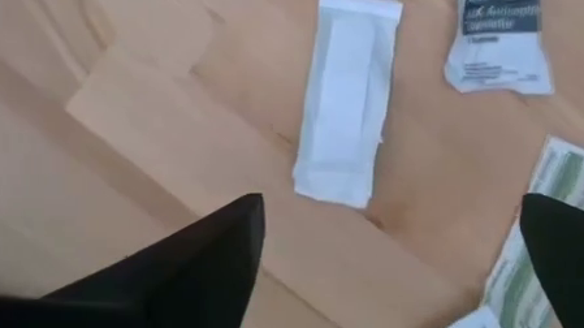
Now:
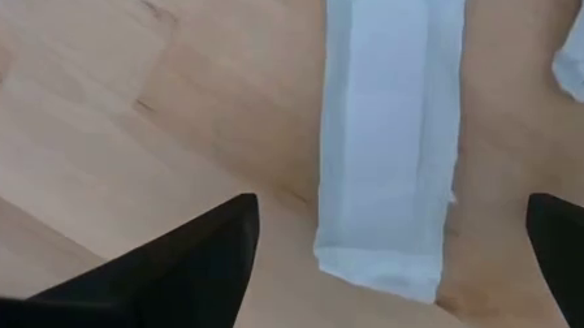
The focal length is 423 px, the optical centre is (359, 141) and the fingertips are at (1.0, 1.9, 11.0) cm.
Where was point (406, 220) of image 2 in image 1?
[351, 153]
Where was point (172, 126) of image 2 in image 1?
[212, 88]
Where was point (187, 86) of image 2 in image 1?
[225, 63]
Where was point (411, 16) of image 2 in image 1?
[365, 35]
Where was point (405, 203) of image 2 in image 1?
[352, 143]
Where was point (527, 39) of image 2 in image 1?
[430, 53]
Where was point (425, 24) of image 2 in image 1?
[373, 40]
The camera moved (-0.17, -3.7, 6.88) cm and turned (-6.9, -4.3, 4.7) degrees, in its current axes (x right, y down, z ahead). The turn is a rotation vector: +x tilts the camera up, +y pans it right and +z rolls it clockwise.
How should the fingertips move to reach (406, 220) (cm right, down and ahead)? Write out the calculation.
Same point in image 1: (351, 153)
Lens distortion: small
Corrected for the turn = (351, 153) rotated by (6.9, 4.3, -4.7) degrees = (382, 101)
Parallax in y = 101 − 220 = -119 px
Pixels from centre = 101 − 141 = -40 px
Depth = (focal length × move down − pixels from centre × move ahead) / parallax = (423 × (-3.7) − (-40) × 6.88) / (-119) = (-1565.1 − (-275.2)) / (-119) = -1289.9 / (-119) = 10.8 cm
Right of the camera = (x − centre x) × depth / focal length = (406 − 359) × 10.8 / 423 = 1.2 cm
Down from the camera = (y − centre y) × depth / focal length = (220 − 141) × 10.8 / 423 = 2.0 cm
Offset = (right, down, depth) − fingertips = (1.2, 2.0, 10.8) − (1.0, 1.9, 11.0) = (0.2, 0.1, -0.2) cm
Would the fingertips close on that exact spot? yes
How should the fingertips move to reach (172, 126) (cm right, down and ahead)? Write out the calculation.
Same point in image 1: (212, 88)
Lens distortion: small
Corrected for the turn = (212, 88) rotated by (6.9, 4.3, -4.7) degrees = (238, 48)
Parallax in y = 48 − 126 = -78 px
Pixels from centre = 48 − 141 = -93 px
Depth = (focal length × move down − pixels from centre × move ahead) / parallax = (423 × (-3.7) − (-93) × 6.88) / (-78) = (-1565.1 − (-639.84)) / (-78) = -925.26 / (-78) = 11.9 cm
Right of the camera = (x − centre x) × depth / focal length = (172 − 359) × 11.9 / 423 = -5.3 cm
Down from the camera = (y − centre y) × depth / focal length = (126 − 141) × 11.9 / 423 = -0.4 cm
Offset = (right, down, depth) − fingertips = (-5.3, -0.4, 11.9) − (1.0, 1.9, 11.0) = (-6.3, -2.3, 0.9) cm
Would the fingertips close on that exact spot? no
